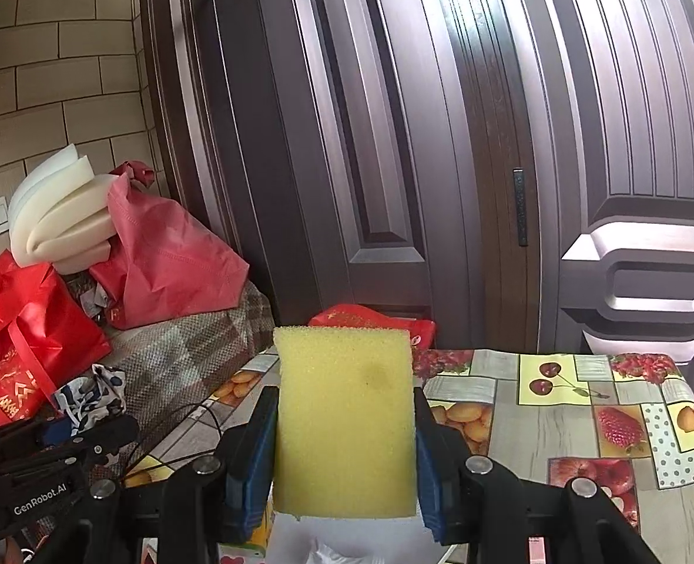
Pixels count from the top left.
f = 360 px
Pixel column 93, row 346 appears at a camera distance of 540 millimeters.
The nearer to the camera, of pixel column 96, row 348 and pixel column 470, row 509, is pixel column 470, row 509.
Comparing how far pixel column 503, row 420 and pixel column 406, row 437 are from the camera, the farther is pixel column 503, row 420.
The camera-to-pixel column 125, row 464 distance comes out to 537 millimeters.
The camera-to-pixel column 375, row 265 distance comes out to 945 millimeters.
